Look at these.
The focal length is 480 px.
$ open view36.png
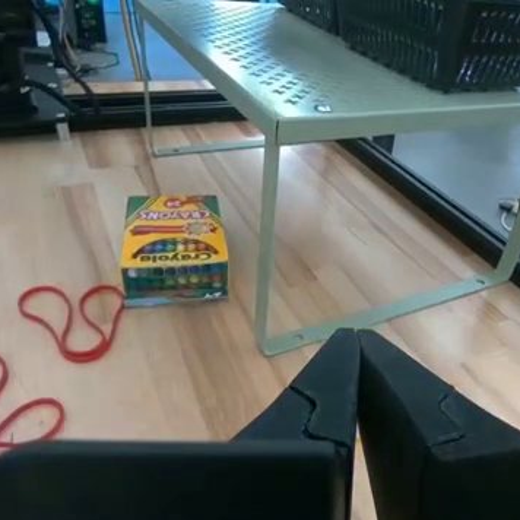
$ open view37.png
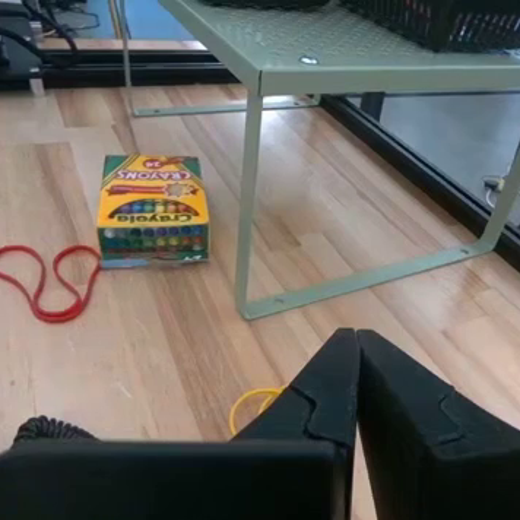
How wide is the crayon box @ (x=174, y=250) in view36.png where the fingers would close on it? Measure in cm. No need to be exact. 7
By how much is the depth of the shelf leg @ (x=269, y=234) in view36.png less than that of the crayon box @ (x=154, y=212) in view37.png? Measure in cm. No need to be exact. 7
